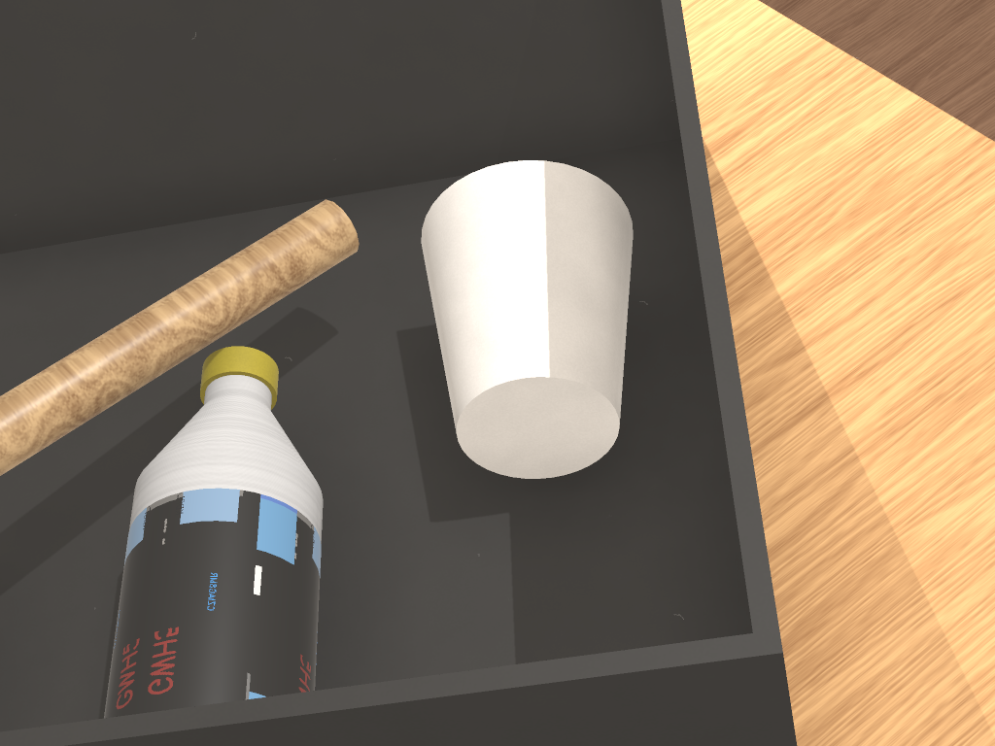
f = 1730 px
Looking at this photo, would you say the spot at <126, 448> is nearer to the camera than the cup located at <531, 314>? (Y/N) N
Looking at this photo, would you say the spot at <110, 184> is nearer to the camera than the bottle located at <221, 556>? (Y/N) N
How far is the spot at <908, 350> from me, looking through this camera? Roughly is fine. 0.68 meters
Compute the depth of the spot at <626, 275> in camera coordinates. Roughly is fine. 0.66 meters
